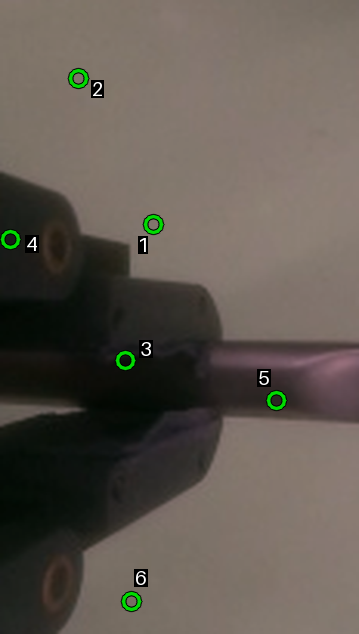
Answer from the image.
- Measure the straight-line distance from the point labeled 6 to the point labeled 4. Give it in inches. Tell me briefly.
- Around 4.7 in, point to point.
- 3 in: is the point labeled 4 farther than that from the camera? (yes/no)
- no
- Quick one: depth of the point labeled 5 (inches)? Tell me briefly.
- That's 3.2 in.
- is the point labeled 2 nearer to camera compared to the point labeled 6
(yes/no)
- no
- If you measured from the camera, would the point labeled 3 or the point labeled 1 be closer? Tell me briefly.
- The point labeled 3 is closest.
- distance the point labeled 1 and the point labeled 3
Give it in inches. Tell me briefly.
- Roughly 4.3 in.
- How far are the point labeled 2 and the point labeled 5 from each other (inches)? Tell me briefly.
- Approximately 6.0 in.
